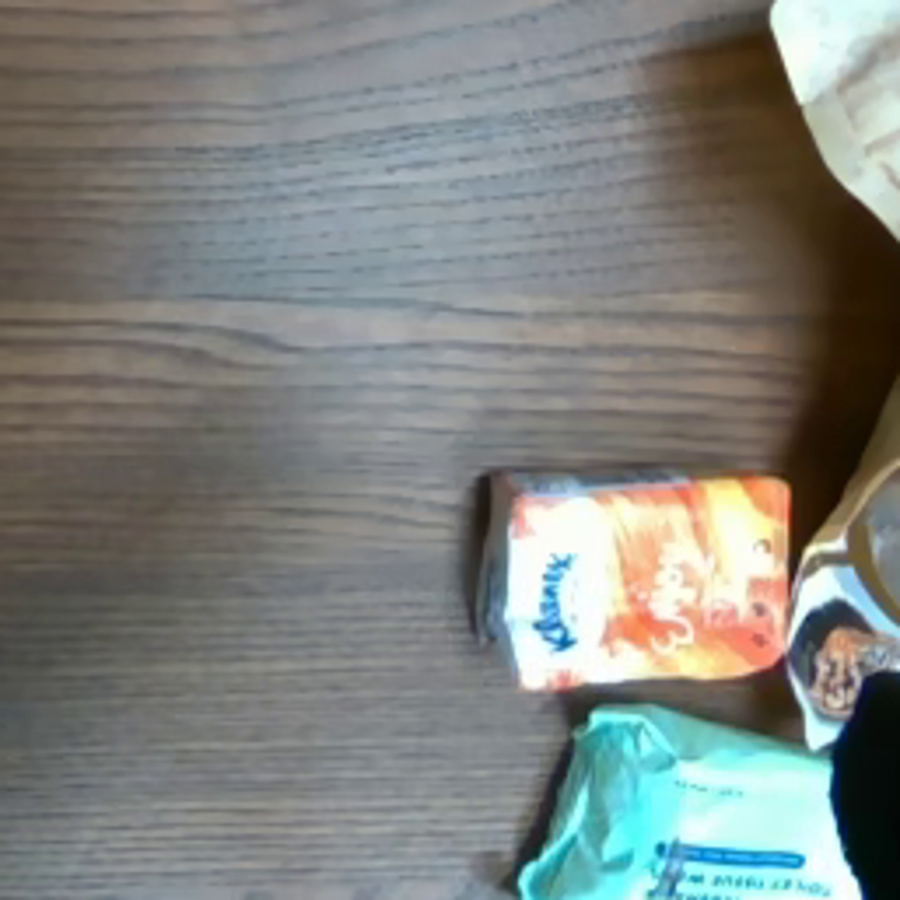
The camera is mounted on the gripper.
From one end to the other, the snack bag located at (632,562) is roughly 7.9 cm.
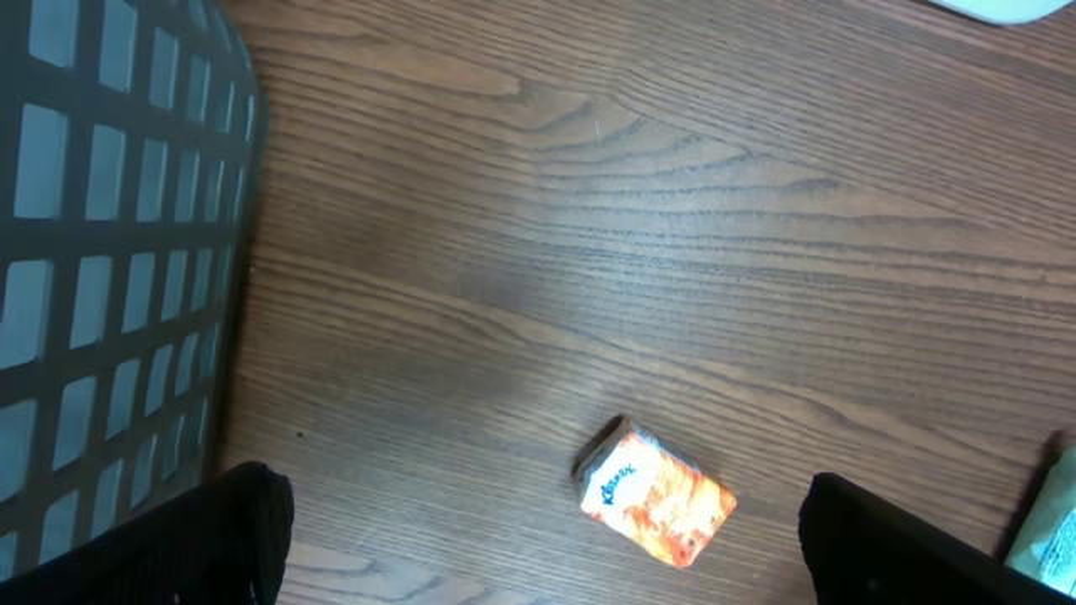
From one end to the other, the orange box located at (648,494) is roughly 8.1 cm.
